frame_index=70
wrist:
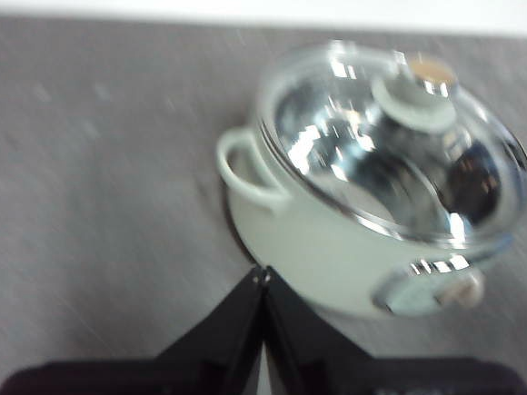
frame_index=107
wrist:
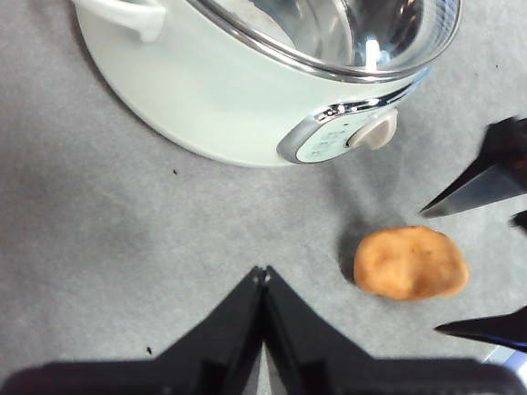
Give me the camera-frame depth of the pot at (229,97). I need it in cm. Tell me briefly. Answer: 23.2cm or so.
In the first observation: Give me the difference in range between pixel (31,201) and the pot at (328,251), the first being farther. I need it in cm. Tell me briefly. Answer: Close to 8.3cm.
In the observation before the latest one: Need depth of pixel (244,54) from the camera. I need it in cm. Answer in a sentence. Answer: The camera is 64.4cm from pixel (244,54).
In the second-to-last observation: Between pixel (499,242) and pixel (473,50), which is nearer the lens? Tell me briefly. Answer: Pixel (499,242), I think.
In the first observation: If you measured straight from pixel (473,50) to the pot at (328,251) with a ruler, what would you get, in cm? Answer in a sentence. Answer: I'd say 75.1cm.
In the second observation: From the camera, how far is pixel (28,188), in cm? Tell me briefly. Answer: 26.4cm from the camera.
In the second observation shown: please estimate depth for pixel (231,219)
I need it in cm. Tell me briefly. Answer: Around 31.5cm.
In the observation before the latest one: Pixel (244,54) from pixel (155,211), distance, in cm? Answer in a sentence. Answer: It comes to 34.1cm.
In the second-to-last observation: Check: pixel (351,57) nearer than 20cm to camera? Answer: nope
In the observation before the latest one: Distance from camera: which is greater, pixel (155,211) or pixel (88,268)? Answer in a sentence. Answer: The more distant is pixel (155,211).
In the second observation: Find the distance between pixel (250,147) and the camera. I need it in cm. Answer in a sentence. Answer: Its depth is about 27.2cm.
